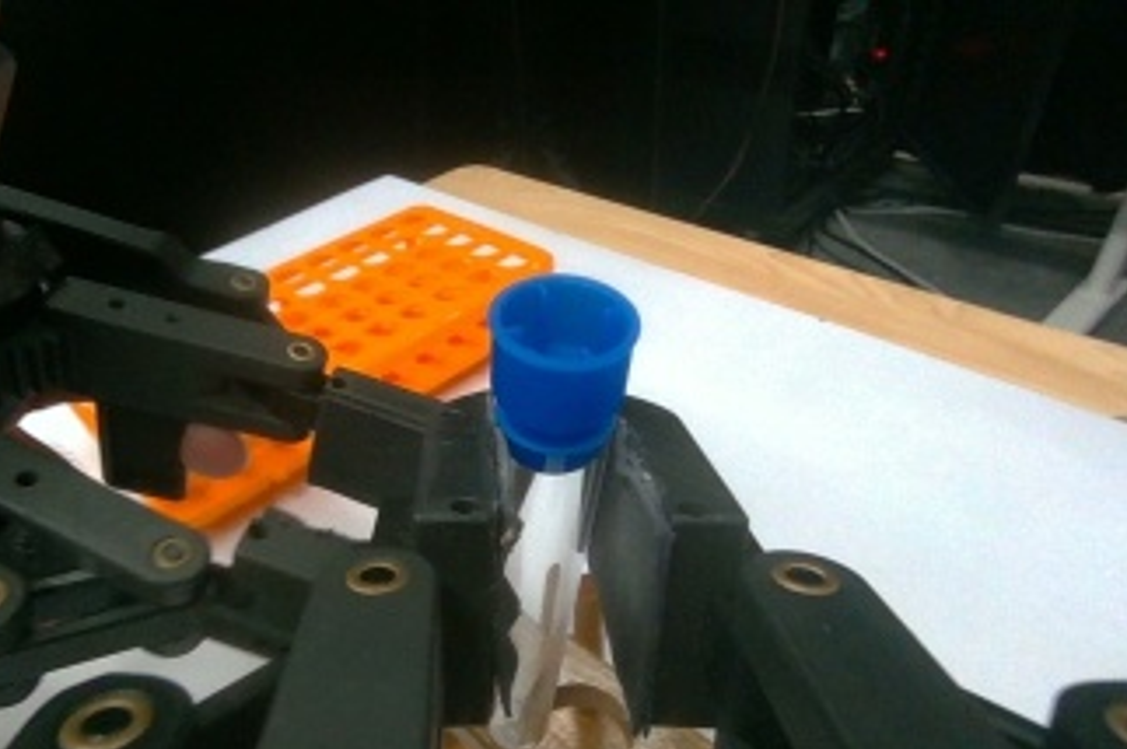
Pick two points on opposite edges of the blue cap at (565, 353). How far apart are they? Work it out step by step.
Real span ≈ 2.0 cm
Edge pixels: (565, 274), (565, 470)
Span in pixels = 470 - 274 = 196 px
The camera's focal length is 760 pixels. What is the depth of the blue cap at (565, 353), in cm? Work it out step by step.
Depth = focal length * real span / span in pixels = 760 * 2.0 / 196 = 7.8 cm
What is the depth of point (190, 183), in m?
1.133
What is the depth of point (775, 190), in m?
1.566
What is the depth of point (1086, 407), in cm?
37.4
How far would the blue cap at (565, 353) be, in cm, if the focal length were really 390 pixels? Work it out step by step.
Depth = focal length * real span / span in pixels = 390 * 2.0 / 196 = 4.0 cm
